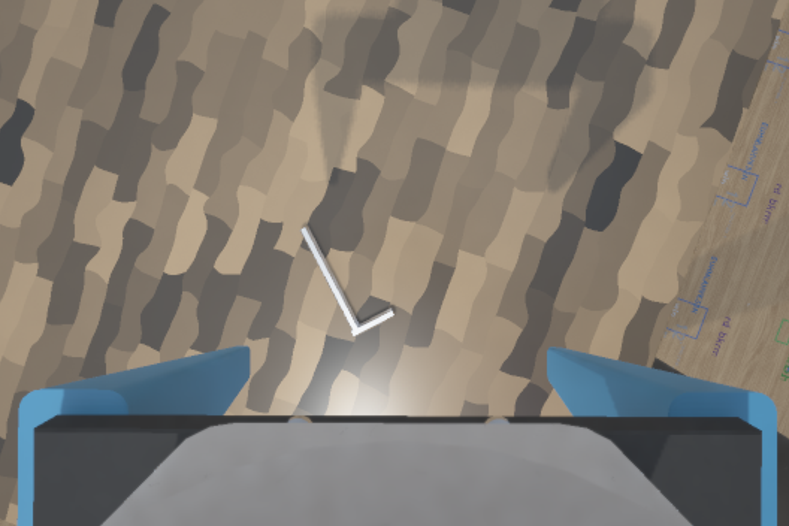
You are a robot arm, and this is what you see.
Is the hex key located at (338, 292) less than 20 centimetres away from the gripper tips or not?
yes
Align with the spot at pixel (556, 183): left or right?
For the spot at pixel (556, 183), it's right.
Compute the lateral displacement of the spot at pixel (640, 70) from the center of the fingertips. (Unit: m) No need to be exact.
Around 0.13 metres to the right.
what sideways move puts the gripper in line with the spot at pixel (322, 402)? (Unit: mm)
43 millimetres to the left or so.
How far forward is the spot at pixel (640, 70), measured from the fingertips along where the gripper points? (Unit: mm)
83 millimetres more.
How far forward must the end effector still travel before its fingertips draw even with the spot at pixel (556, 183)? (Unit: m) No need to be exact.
0.09 metres or so.
